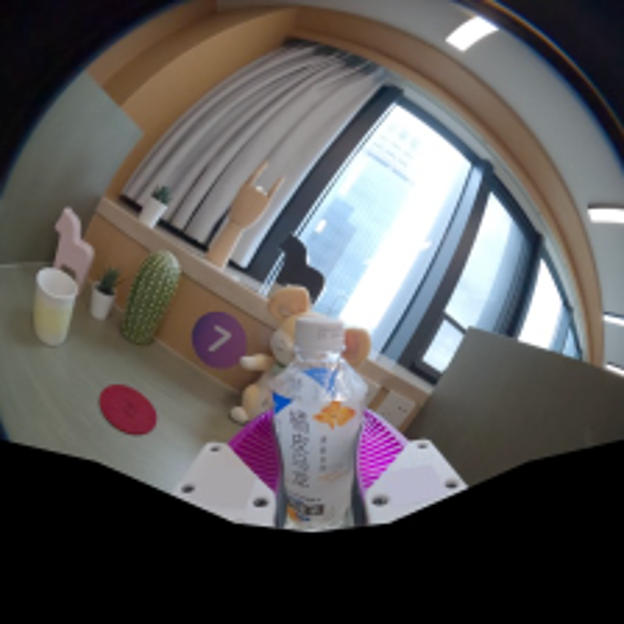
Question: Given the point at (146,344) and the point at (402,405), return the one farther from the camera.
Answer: point at (402,405)

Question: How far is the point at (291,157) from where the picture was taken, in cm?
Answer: 75.6

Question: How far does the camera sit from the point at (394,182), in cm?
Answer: 109.5

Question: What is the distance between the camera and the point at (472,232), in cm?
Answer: 106.3

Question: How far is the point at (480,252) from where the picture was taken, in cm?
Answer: 115.3

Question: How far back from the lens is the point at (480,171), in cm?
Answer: 105.4

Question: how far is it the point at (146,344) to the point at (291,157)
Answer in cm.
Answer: 76.2

